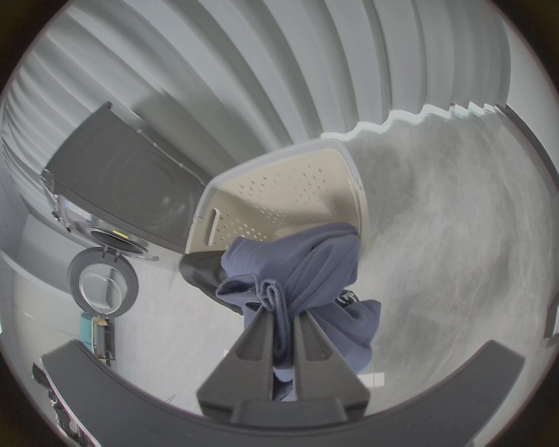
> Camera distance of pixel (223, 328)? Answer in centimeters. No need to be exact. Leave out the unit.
58
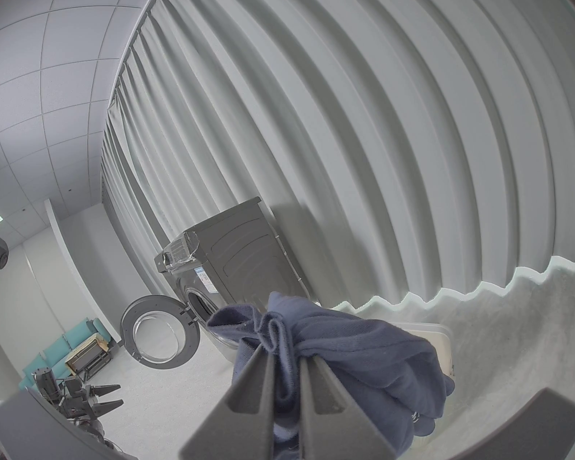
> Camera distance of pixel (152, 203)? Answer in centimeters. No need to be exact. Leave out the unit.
167
